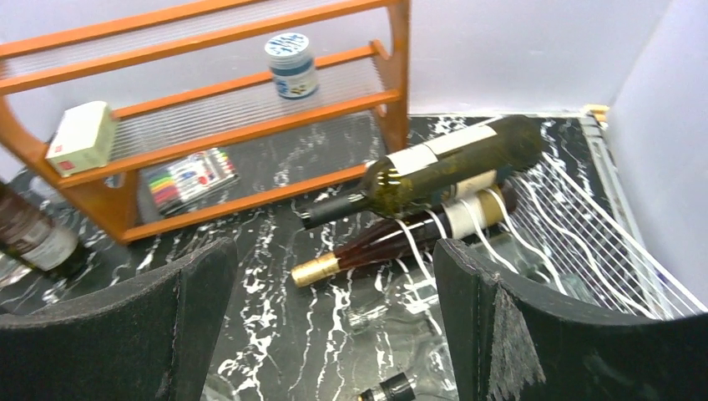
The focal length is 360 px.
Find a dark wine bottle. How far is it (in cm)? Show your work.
Pixel: (465, 160)
Opposite edges: (301, 218), (540, 136)
Size in pixels = sqrt((540 - 301)**2 + (218 - 136)**2) = 253 px
Physical size ~ 28.9 cm
Depth = focal length * physical size / size in pixels = 360 * 28.9 / 253 = 41.1 cm
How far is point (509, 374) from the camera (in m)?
0.08
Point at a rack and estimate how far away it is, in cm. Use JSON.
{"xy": [222, 114], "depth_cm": 53.6}
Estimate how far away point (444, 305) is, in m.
0.14
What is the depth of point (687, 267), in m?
0.46
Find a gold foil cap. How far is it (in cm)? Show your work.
Pixel: (321, 267)
Opposite edges: (293, 279), (337, 261)
Size in pixels = sqrt((337 - 293)**2 + (279 - 261)**2) = 48 px
Physical size ~ 6.3 cm
Depth = focal length * physical size / size in pixels = 360 * 6.3 / 48 = 47.2 cm
